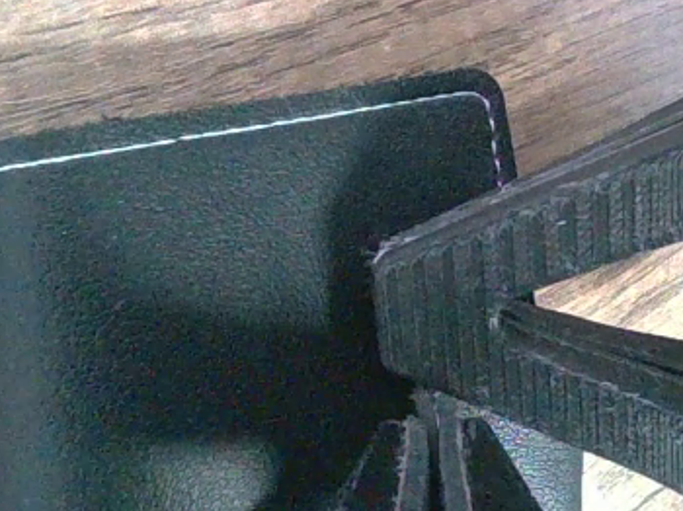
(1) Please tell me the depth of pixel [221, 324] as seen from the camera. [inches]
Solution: Approx. 3.7 in.
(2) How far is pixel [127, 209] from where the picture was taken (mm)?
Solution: Approx. 88 mm.
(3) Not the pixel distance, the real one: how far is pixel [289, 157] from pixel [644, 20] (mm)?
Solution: Approx. 85 mm.
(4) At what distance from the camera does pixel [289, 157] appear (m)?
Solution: Approx. 0.095 m.
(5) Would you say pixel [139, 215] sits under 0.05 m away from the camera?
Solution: Nope.
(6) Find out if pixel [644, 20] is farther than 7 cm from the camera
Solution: Yep.
